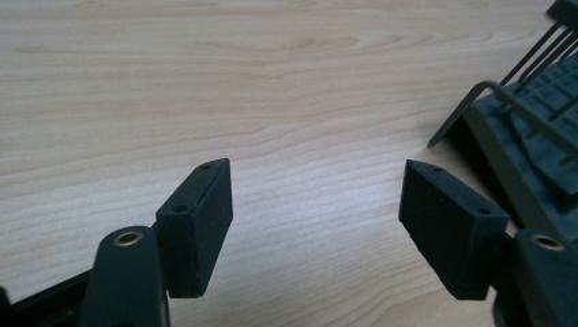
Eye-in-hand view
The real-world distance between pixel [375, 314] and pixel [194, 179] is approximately 11 centimeters.
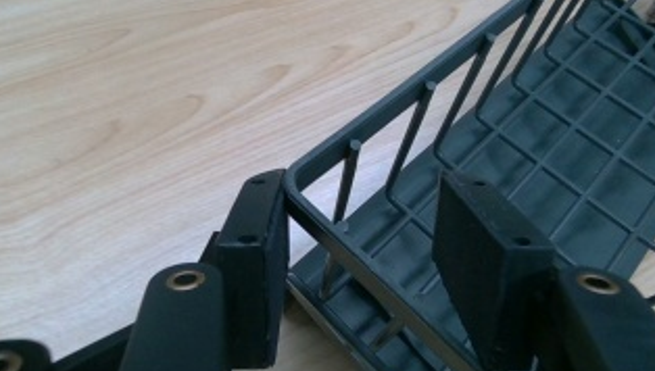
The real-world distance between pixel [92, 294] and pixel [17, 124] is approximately 10 centimeters.
